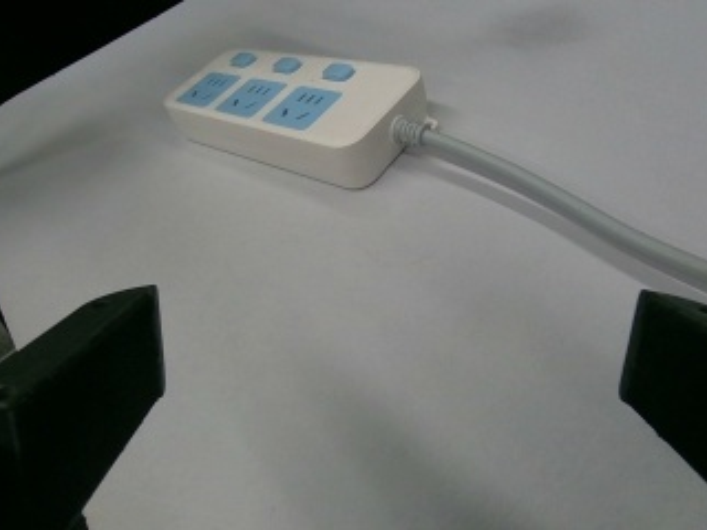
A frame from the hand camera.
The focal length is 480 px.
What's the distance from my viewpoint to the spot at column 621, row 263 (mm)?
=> It's 180 mm away.
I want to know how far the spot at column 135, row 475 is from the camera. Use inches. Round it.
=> The spot at column 135, row 475 sits about 7 in away.
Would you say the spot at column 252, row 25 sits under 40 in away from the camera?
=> yes
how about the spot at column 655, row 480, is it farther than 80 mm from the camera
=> yes
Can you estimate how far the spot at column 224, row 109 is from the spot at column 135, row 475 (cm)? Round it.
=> It comes to 20 cm.
